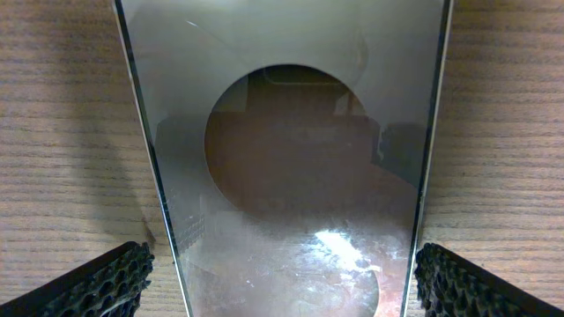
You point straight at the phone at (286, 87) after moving 0.2 centimeters right and 5.5 centimeters up.
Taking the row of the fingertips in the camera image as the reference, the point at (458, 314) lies below it.
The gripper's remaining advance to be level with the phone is 0.7 centimeters.
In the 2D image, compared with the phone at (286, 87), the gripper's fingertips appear lower.
